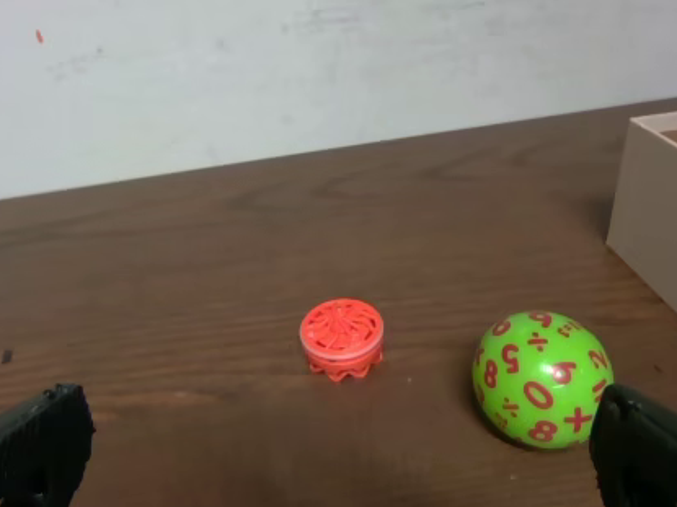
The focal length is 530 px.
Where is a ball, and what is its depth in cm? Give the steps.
Location: (544, 372)
Endpoints: (512, 439), (566, 316)
Size in pixels = sqrt((566 - 512)^2 + (439 - 316)^2) = 134 px
Real size ≈ 6.3 cm
Depth = focal length * real size / size in pixels = 530 * 6.3 / 134 = 24.9 cm
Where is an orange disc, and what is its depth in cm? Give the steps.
Location: (340, 330)
Endpoints: (300, 339), (382, 339)
Size in pixels = 382 - 300 = 82 px
Real size ≈ 4.9 cm
Depth = focal length * real size / size in pixels = 530 * 4.9 / 82 = 31.7 cm
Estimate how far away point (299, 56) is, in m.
0.554
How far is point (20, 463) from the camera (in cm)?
7.7
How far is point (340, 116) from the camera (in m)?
0.592
